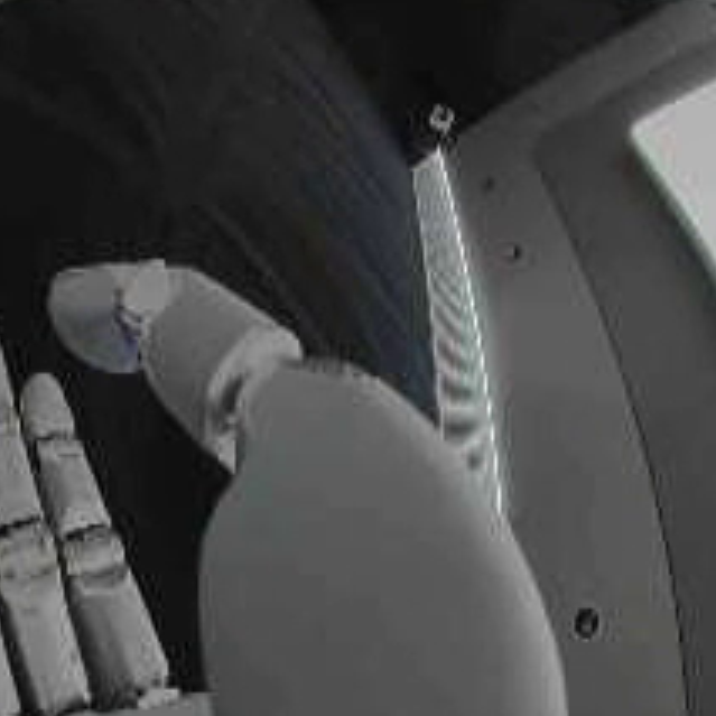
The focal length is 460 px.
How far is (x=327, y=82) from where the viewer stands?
81.88 inches

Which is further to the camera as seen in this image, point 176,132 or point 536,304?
point 536,304

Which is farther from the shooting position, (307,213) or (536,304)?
(536,304)

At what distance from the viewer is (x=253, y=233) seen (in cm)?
109.8

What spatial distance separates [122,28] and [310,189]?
714 millimetres

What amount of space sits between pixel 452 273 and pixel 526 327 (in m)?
0.478

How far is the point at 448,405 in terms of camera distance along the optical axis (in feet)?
6.161

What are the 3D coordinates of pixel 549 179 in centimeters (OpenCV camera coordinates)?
(101.1, -72.3, 230.3)

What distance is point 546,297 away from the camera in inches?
78.16

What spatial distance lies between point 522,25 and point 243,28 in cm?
185.1

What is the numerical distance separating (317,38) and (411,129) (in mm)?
983

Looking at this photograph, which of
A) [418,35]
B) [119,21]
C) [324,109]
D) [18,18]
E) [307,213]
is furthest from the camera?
[418,35]

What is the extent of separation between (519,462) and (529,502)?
0.136 metres

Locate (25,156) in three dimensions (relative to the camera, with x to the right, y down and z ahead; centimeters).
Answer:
(-51.3, -29.4, 58.1)

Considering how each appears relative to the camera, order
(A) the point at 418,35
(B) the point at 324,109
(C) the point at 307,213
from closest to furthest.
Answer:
(C) the point at 307,213 → (B) the point at 324,109 → (A) the point at 418,35

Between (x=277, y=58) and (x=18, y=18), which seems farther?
(x=277, y=58)

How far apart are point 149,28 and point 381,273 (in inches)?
42.14

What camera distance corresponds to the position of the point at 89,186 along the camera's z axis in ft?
2.246

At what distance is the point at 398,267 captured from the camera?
199.1 centimetres

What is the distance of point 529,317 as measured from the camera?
1.986 m

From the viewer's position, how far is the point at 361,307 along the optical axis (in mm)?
1512

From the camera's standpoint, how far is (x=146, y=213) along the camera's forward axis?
0.791 meters

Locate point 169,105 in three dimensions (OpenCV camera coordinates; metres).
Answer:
(-0.410, -0.500, 0.971)
